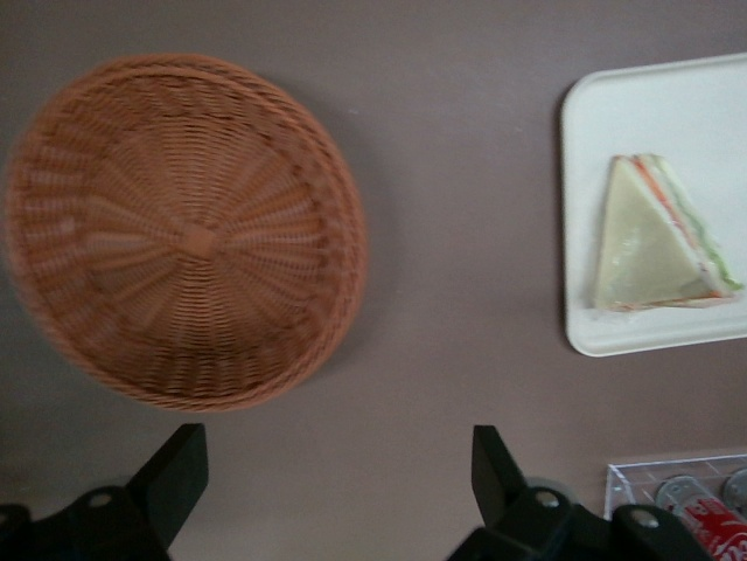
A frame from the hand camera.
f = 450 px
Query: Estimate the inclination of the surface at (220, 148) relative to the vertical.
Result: Approx. 87°
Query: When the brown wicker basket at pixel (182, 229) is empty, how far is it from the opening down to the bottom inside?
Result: Approx. 0.045 m
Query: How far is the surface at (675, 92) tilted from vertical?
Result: Approx. 89°
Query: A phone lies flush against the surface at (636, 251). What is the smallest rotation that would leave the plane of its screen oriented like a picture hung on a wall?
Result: Approx. 3°
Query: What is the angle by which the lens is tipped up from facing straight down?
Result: Approx. 14°
